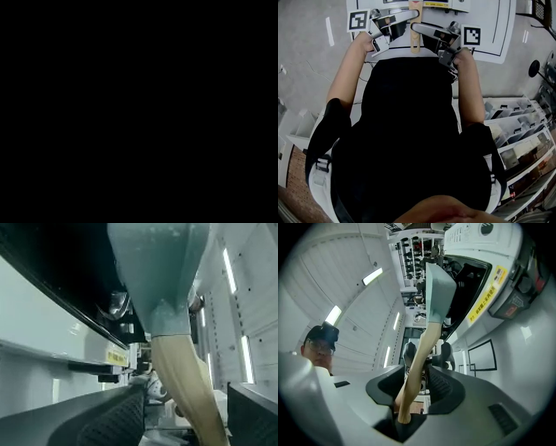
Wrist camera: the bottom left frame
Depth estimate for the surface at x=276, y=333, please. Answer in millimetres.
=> 2243 mm
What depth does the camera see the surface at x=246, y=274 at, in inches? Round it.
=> 124 in
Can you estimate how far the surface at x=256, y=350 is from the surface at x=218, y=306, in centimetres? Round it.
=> 201 cm
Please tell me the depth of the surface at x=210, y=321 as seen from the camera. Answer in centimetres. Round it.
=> 495 cm
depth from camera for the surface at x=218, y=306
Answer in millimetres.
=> 4515 mm
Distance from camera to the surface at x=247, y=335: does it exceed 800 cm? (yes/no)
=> no
